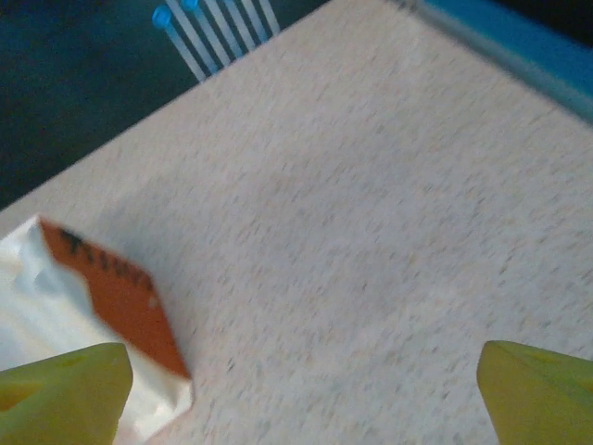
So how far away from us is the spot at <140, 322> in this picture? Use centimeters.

The depth is 26.1 cm.

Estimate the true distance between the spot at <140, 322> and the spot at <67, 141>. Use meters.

Close to 0.308 m.

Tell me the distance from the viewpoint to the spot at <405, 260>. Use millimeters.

Somewhere near 258 mm.

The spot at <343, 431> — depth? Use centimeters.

21.9 cm from the camera.

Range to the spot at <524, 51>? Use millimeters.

Estimated at 320 mm.

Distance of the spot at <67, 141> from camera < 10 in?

No.

